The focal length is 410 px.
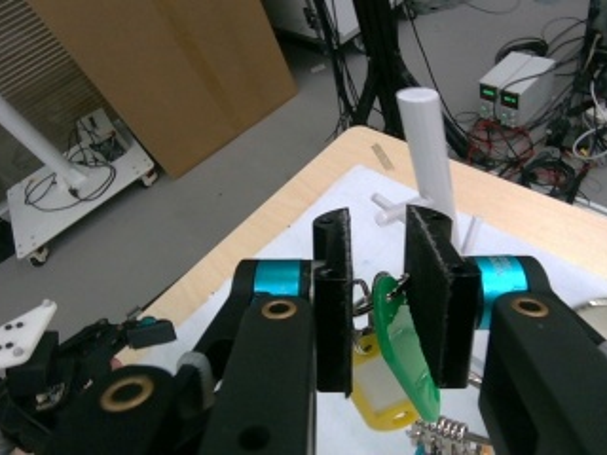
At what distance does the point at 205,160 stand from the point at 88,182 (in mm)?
549

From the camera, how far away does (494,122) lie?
143.9cm

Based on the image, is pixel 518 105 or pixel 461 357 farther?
pixel 518 105

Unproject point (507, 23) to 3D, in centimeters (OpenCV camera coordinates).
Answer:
(96.6, -96.8, 187.3)

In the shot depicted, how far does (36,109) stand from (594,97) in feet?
8.21

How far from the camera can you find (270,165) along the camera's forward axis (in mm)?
1762

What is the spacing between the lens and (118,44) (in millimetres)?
1533

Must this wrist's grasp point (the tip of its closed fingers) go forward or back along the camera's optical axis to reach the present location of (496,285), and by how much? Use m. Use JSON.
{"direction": "back", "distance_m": 0.032}

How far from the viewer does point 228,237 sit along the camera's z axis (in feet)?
1.99

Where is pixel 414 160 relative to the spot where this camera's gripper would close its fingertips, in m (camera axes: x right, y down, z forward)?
(0.043, -0.043, 0.109)

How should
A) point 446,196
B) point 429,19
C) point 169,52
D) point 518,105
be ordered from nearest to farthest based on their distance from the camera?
1. point 446,196
2. point 518,105
3. point 169,52
4. point 429,19

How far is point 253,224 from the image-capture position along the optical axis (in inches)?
23.85

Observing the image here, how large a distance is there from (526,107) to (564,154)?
0.22 metres

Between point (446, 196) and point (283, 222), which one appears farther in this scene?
point (283, 222)

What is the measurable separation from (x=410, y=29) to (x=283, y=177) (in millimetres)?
1167

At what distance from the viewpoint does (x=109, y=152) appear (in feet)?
6.72

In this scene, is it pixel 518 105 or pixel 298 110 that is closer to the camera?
pixel 518 105

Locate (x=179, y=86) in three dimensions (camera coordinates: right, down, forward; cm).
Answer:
(-50.6, -57.9, 172.9)

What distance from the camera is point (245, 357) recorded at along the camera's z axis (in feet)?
0.20

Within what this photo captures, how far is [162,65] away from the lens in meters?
1.65

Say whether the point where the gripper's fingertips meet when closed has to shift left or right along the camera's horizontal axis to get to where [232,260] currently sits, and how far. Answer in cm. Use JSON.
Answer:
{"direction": "left", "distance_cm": 11.3}

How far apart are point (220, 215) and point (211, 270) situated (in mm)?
1113

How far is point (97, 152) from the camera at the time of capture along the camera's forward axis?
81.26 inches

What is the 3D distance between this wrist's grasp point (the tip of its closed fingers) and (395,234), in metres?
0.38

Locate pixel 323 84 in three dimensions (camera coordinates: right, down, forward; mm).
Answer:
(101, -710, 2042)

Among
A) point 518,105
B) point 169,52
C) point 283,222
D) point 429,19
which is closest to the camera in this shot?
point 283,222

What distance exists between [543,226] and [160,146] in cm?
166.2
